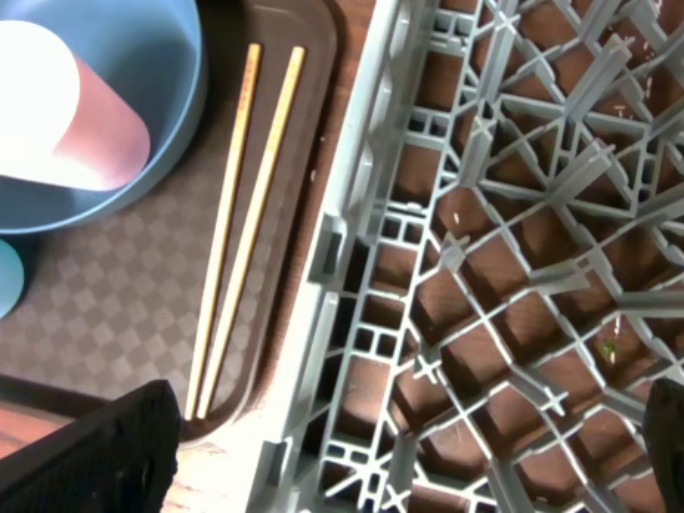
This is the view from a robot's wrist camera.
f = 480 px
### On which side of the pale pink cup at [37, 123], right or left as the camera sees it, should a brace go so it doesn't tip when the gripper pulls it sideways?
right

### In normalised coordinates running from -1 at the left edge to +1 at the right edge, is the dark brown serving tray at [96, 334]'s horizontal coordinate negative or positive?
negative

